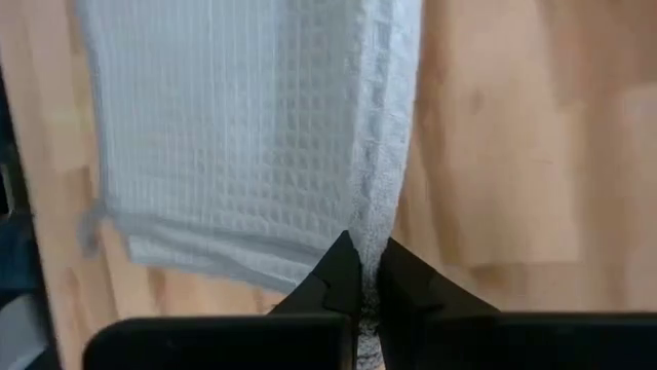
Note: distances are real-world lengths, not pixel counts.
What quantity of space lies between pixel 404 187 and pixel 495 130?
0.125 ft

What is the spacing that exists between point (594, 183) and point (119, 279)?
0.942ft

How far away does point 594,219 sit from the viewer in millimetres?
102

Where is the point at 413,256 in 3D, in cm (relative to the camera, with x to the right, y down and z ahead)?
(2.0, 1.8, 8.3)

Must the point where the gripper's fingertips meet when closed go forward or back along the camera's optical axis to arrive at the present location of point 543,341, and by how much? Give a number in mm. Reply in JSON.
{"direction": "back", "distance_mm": 74}

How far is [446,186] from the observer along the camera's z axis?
0.123 metres

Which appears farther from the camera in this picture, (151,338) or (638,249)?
(638,249)

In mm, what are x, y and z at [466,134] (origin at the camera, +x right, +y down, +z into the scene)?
(48, -18, 118)

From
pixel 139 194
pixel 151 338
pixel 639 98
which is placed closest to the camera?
pixel 151 338

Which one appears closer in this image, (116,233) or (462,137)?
(462,137)

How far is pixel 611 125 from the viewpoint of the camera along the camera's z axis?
0.098 m

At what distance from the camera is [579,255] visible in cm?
10.5

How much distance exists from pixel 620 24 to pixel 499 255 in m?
0.078

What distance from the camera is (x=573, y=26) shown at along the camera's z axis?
10.0 cm

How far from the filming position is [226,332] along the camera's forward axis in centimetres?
3.4

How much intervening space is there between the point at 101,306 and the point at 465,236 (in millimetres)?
281

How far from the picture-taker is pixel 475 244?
12.1 cm

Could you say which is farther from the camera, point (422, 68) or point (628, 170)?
point (422, 68)

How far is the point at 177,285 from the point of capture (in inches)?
8.46

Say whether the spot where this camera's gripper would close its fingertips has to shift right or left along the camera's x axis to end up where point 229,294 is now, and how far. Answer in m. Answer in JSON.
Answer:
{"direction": "left", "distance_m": 0.071}

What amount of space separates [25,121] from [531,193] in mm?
381

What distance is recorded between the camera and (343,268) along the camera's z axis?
7.5 centimetres

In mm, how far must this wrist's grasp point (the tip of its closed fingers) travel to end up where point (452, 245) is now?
38

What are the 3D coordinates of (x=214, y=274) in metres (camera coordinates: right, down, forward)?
(-0.070, 0.053, 0.197)

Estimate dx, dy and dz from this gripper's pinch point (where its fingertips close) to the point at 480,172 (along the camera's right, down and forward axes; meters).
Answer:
(0.042, -0.023, 0.008)

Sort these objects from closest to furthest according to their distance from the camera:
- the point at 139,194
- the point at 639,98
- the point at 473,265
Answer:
the point at 639,98
the point at 473,265
the point at 139,194

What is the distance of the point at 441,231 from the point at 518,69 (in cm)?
6.2
